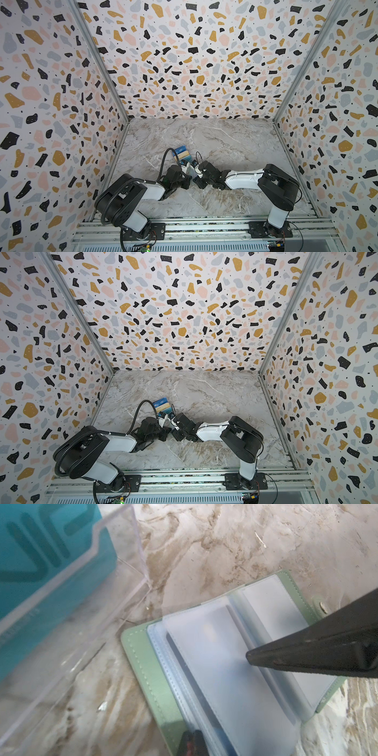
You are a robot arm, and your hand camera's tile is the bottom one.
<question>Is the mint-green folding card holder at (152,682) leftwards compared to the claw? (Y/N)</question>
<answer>Y</answer>
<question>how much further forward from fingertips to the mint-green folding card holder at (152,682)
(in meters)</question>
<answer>0.017 m along the approach axis.</answer>
